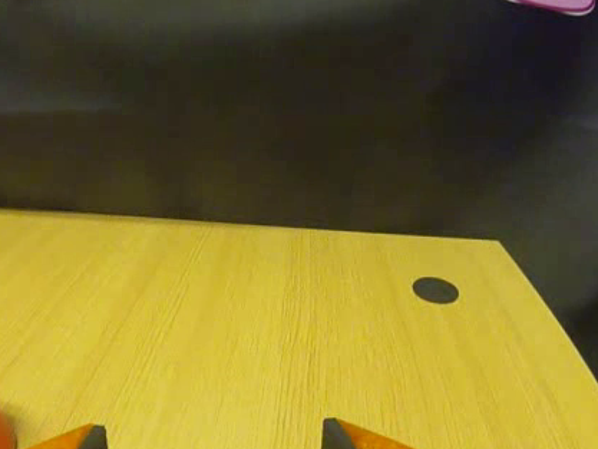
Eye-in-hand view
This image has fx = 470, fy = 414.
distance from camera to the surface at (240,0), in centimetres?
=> 44.5 cm.
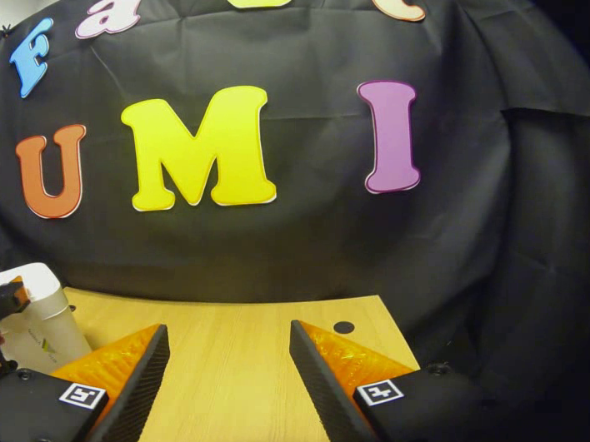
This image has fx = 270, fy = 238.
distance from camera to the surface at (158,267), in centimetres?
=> 65.4 cm.
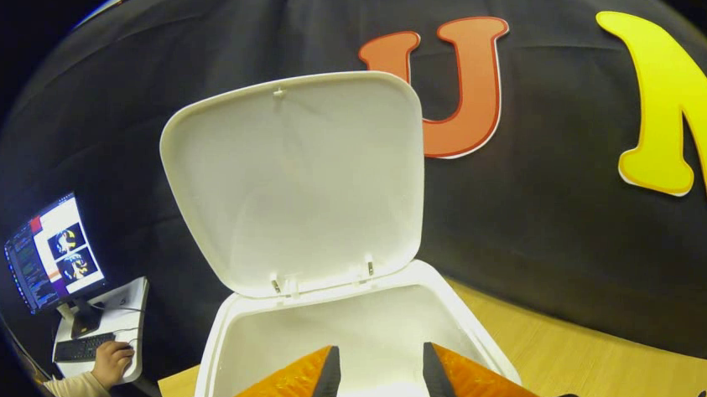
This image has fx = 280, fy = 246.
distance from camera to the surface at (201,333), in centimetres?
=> 86.2 cm.
